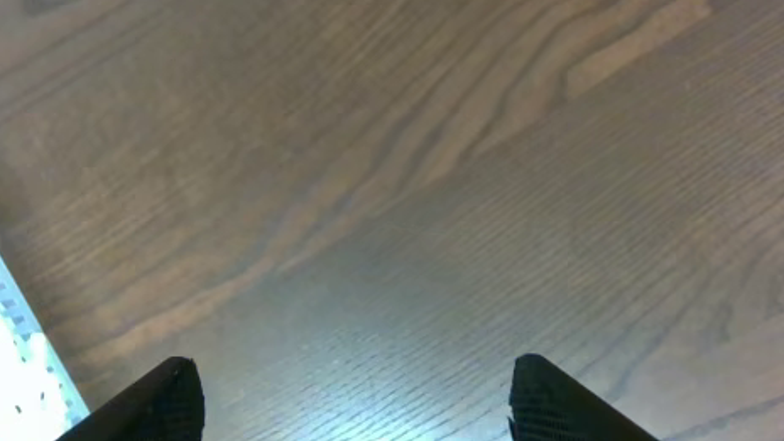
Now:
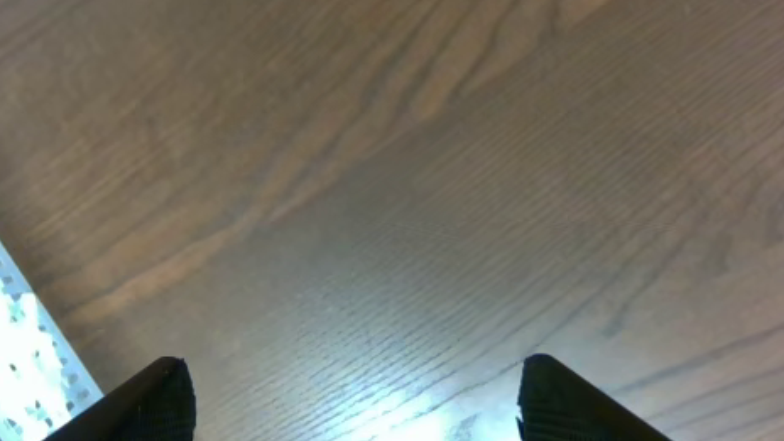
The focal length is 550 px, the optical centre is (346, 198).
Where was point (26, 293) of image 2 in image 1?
[36, 333]
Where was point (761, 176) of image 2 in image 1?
[761, 247]
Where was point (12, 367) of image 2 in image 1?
[18, 409]
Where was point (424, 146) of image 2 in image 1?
[434, 205]
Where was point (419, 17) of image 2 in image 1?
[432, 82]
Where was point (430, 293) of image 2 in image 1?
[435, 349]
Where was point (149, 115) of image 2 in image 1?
[168, 164]
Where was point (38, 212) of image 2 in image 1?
[53, 253]
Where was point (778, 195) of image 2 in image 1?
[778, 266]
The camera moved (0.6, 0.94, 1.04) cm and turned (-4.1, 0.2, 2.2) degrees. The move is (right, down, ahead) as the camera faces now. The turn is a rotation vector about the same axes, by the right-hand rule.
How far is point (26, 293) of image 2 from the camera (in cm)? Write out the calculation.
Same point in image 1: (36, 333)
Lens distortion: small
Without the rotation = (36, 333) rotated by (4.1, -0.2, -2.2) degrees = (43, 304)
Shift in x = 43 - 26 = 17 px
Pixels from centre = 43 - 346 = -303 px
Depth = (focal length · move right - pixels from centre · move ahead) / shift = (550 · 0.6 - (-303) · 1.04) / 17 = (330 - (-315.12)) / 17 = 645.12 / 17 = 37.9 cm
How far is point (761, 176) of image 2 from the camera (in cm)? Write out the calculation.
Same point in image 1: (761, 247)
Lens distortion: small
Without the rotation = (761, 247) rotated by (4.1, -0.2, -2.2) degrees = (758, 192)
Shift in y = 192 - 176 = 16 px
Pixels from centre = 192 - 198 = -6 px
Depth = (focal length · move down - pixels from centre · move ahead) / shift = (550 · 0.94 - (-6) · 1.04) / 16 = (517 - (-6.24)) / 16 = 523.24 / 16 = 32.7 cm
